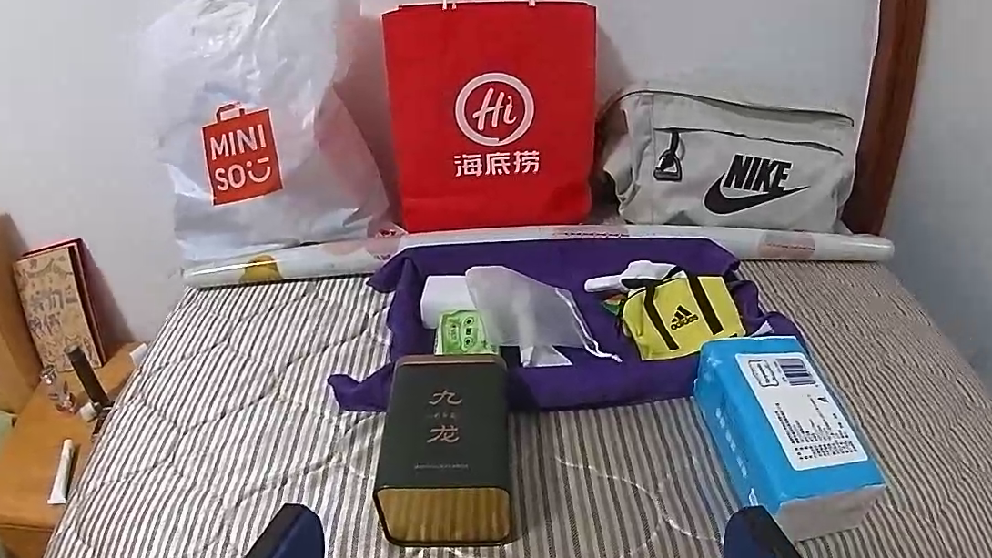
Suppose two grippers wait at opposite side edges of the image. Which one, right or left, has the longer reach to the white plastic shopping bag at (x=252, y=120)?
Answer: Right.
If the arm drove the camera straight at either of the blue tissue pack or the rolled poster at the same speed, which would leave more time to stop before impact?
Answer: The rolled poster.
